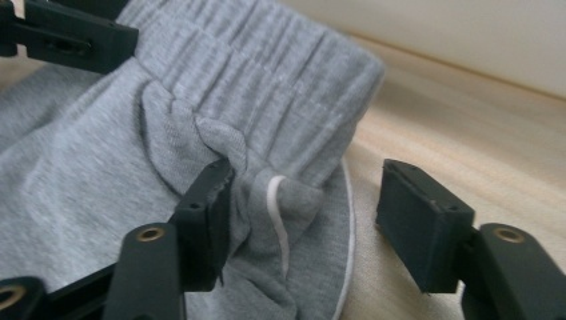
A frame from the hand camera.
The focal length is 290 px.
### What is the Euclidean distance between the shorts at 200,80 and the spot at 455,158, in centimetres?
10.5

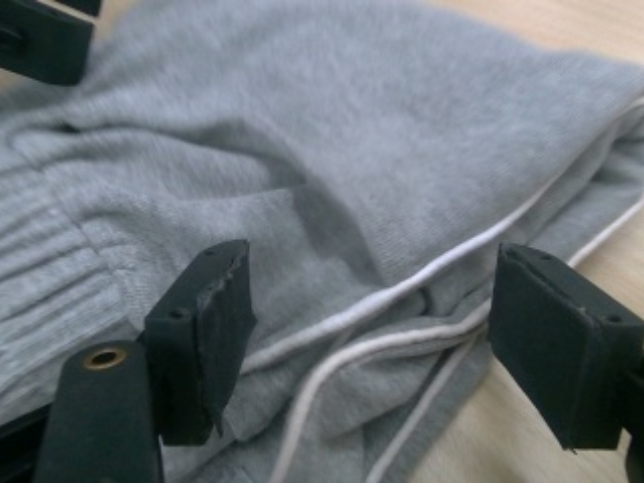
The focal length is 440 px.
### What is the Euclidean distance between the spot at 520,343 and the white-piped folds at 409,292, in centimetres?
2.5

